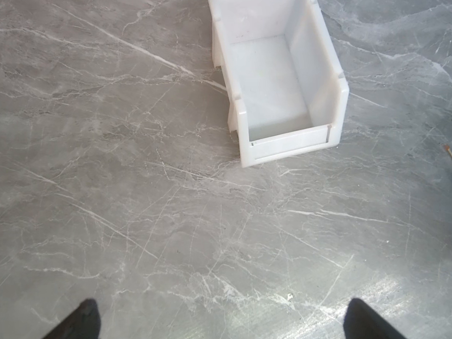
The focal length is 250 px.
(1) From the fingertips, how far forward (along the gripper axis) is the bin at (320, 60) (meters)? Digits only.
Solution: 0.245
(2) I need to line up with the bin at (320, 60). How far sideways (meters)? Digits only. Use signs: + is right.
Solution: 0.110
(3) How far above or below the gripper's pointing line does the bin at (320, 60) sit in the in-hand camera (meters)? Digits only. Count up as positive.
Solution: 0.062
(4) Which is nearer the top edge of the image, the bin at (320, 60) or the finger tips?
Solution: the bin at (320, 60)
